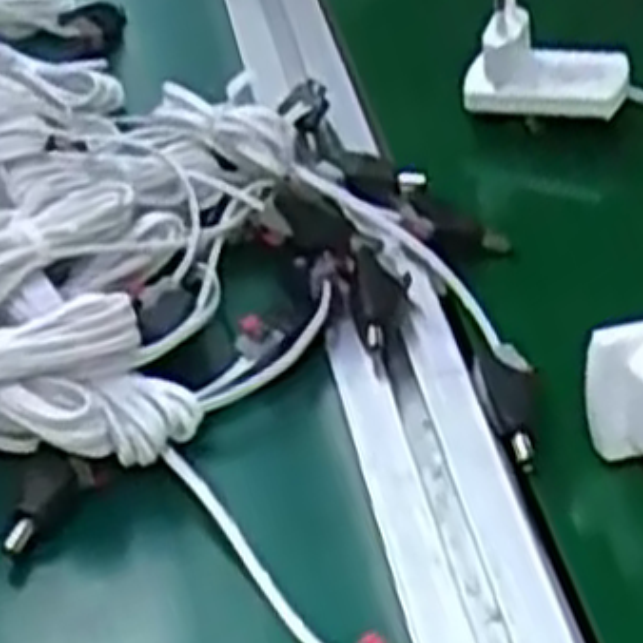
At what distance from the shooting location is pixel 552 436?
16.24 inches

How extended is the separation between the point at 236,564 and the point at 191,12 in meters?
0.359

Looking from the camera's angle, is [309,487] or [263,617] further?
[309,487]

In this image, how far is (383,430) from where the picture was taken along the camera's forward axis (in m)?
0.424

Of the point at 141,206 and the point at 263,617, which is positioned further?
the point at 141,206

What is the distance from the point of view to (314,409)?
0.444m

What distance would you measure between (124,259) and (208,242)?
0.027 m

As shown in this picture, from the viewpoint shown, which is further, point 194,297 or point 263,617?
point 194,297

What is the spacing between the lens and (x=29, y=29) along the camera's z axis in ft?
2.058

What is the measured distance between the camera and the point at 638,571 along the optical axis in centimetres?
41.9

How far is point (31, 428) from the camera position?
0.409 meters

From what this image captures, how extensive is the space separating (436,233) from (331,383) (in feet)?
0.232

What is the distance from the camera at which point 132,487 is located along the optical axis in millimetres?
410

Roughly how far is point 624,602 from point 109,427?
158 millimetres

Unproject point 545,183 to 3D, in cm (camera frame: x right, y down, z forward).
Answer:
(8.7, -5.3, 55.7)

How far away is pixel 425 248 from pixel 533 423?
0.092m

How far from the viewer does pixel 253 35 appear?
61.6 cm

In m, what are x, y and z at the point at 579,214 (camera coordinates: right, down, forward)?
(0.099, -0.041, 0.552)

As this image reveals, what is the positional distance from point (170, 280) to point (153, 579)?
0.335ft

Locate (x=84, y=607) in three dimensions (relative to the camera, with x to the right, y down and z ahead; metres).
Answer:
(-0.062, 0.075, 0.380)

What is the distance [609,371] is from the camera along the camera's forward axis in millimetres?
400
